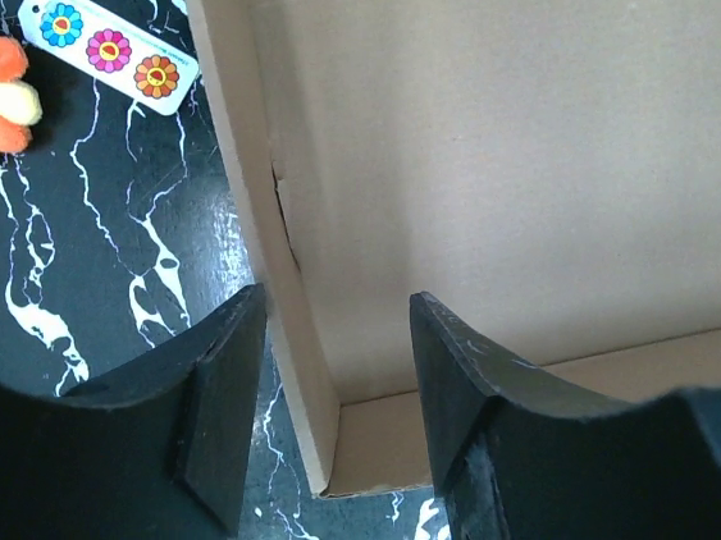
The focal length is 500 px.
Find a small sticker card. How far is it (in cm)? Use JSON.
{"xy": [62, 22], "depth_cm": 19.9}
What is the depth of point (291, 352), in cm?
15.7
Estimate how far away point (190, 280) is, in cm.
21.3
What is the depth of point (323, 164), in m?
0.205
